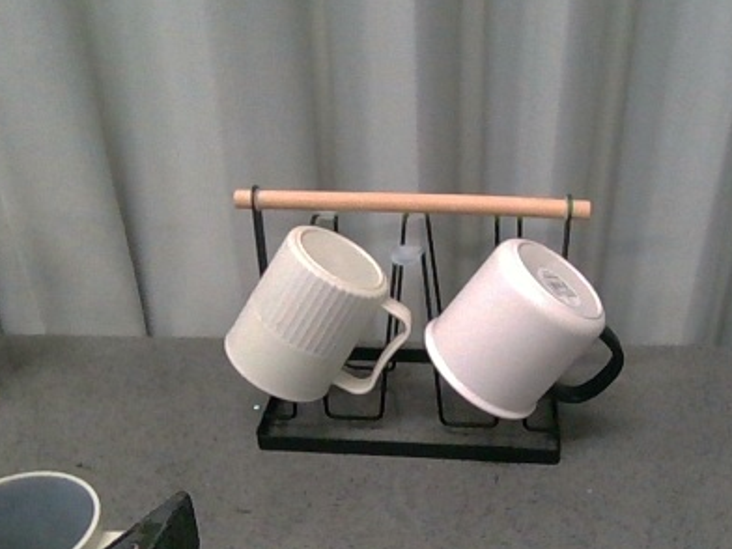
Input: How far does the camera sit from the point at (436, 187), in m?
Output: ~0.648 m
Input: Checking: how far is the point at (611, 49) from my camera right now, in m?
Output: ~0.609 m
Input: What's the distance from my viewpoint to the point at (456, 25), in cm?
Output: ~61.0 cm
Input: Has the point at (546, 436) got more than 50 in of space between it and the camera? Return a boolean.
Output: False
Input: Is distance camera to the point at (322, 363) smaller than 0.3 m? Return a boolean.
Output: False
